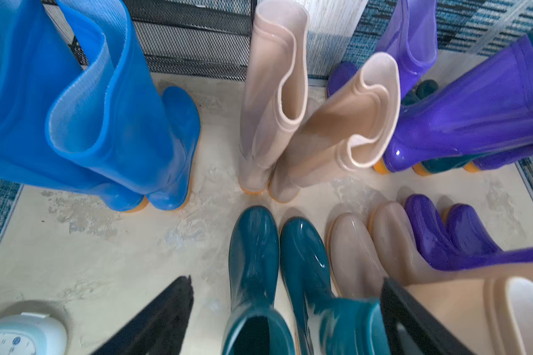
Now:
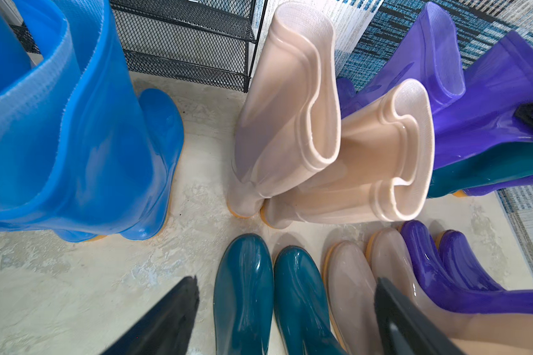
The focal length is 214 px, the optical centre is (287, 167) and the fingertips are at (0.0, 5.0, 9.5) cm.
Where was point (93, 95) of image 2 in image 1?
[123, 85]
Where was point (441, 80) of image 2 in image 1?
[412, 51]
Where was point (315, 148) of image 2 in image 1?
[283, 113]
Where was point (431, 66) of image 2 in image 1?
[405, 39]
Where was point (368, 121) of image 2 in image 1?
[347, 94]
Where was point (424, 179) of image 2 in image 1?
[387, 136]
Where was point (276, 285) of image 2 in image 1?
[282, 249]
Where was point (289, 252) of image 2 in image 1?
[292, 222]
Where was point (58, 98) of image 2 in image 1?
[102, 89]
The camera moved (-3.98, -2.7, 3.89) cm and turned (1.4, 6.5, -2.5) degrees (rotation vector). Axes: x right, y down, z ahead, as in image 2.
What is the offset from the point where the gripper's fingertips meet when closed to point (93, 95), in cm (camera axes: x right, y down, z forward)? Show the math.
Same point in image 1: (123, 85)
Lens distortion: small, but non-square pixels can throw off triangulation
Depth ≈ 11.4 cm
Right of the camera ≈ -10.4 cm
Down from the camera ≈ -3.6 cm
Offset = (right, down, depth) − fingertips = (-10.4, -3.6, 11.4) − (0.0, 5.0, 9.5) = (-10.4, -8.6, 1.9) cm
Between the fingers? no
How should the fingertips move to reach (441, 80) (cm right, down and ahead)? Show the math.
Same point in image 1: (412, 51)
Lens distortion: small
Corrected for the turn = (412, 51) rotated by (-1.4, -6.5, 2.5) degrees = (384, 69)
Parallax in x = 384 − 441 = -57 px
Pixels from centre = 384 − 287 = 97 px
Depth = (focal length × move right − pixels from centre × move ahead) ÷ parallax = (214 × (-3.98) − 97 × 3.89) ÷ (-57) = (-851.72 − 377.33) ÷ (-57) = -1229.05 ÷ (-57) = 21.6 cm
Right of the camera ≈ 15.6 cm
Down from the camera ≈ -8.3 cm
Offset = (right, down, depth) − fingertips = (15.6, -8.3, 21.6) − (0.0, 5.0, 9.5) = (15.6, -13.3, 12.1) cm
Between the fingers? no
